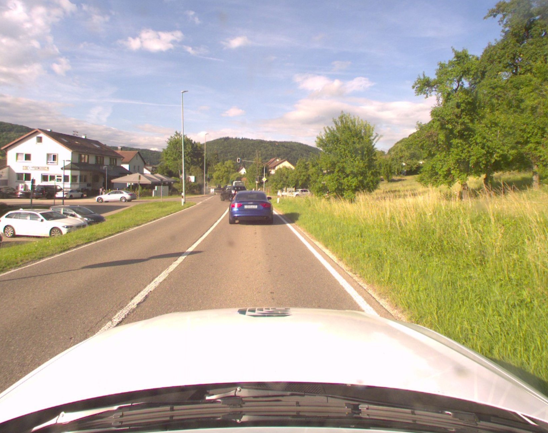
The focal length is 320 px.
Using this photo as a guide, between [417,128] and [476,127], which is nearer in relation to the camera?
[476,127]

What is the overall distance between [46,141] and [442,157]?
52.8m

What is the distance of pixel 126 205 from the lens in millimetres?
33143

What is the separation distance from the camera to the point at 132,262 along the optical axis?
6618mm

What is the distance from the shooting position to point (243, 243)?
8733 millimetres

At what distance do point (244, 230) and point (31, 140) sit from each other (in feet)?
170

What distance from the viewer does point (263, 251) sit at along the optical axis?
301 inches

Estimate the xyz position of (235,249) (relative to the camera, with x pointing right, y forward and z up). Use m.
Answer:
(-0.95, 7.87, -0.78)

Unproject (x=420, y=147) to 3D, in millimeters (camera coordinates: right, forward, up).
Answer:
(9194, 20570, 4324)

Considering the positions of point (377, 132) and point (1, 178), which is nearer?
point (377, 132)

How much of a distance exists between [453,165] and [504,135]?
2811 millimetres

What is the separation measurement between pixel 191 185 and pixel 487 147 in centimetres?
4508

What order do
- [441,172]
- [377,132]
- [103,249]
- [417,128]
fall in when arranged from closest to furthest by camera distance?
[103,249], [441,172], [417,128], [377,132]

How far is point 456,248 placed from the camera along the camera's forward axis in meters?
6.77

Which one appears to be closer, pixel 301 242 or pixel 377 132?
pixel 301 242

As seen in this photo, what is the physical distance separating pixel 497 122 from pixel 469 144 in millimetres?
2429

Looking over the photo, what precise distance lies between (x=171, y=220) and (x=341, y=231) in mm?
8879

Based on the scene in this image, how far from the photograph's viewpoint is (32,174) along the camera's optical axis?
4726cm

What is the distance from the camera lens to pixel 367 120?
78.6 feet

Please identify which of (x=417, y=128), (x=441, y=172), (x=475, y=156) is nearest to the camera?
(x=475, y=156)

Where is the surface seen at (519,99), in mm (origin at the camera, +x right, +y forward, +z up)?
(18500, 24683, 8738)

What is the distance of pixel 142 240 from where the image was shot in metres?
9.27

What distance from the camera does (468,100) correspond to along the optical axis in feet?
55.5
